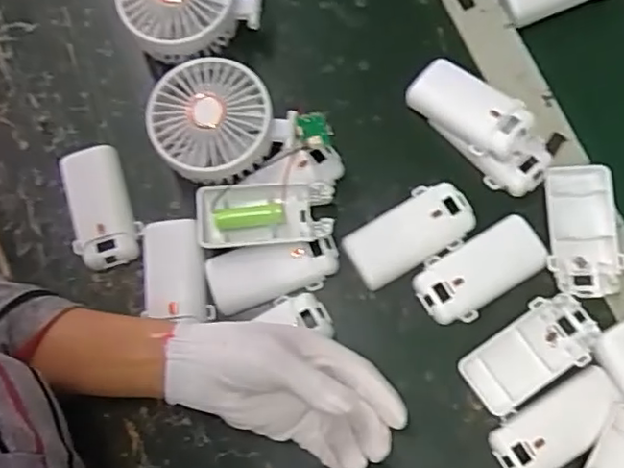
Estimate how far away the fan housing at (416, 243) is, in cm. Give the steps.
Edge pixels: (354, 267), (465, 196)
True size ≈ 9.6 cm
Apparent size = √((465 − 354)² + (267 − 196)²) = 132 px
Focal length ≈ 610 px
Depth = focal length × true size ÷ apparent size = 610 × 9.6 ÷ 132 = 44.4 cm
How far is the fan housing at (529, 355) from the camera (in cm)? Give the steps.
Edge pixels: (477, 396), (587, 312)
True size ≈ 9.5 cm
Apparent size = √((587 − 477)² + (396 − 312)²) = 138 px
Depth = focal length × true size ÷ apparent size = 610 × 9.5 ÷ 138 = 42.0 cm
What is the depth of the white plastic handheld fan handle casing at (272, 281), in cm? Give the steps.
Edge pixels: (209, 292), (335, 248)
True size ≈ 9.6 cm
Apparent size = √((335 − 209)² + (292 − 248)²) = 133 px
Depth = focal length × true size ÷ apparent size = 610 × 9.6 ÷ 133 = 44.0 cm
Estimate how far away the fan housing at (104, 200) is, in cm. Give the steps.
Edge pixels: (79, 150), (113, 268)
True size ≈ 9.2 cm
Apparent size = √((113 − 79)² + (268 − 150)²) = 123 px
Depth = focal length × true size ÷ apparent size = 610 × 9.2 ÷ 123 = 45.6 cm
